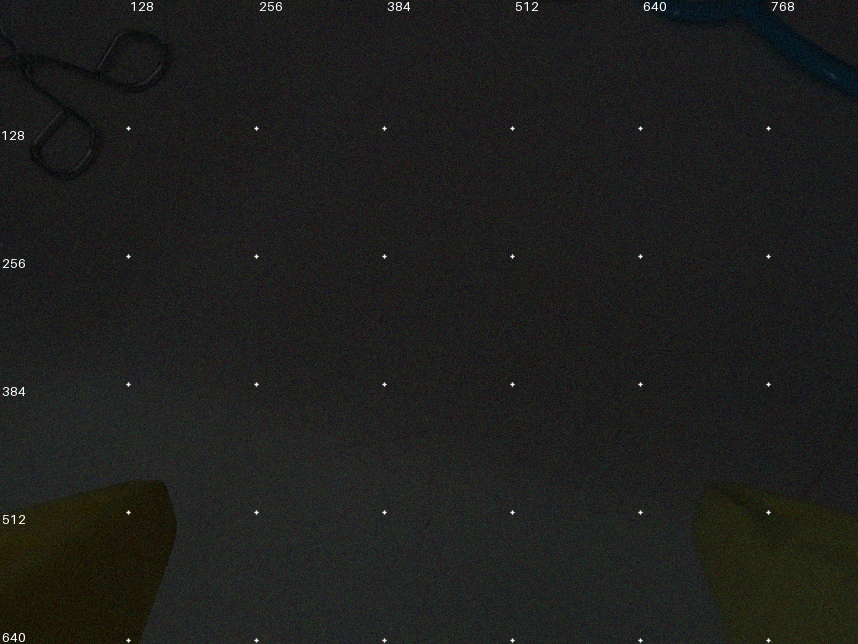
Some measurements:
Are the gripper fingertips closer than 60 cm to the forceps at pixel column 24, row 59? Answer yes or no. yes
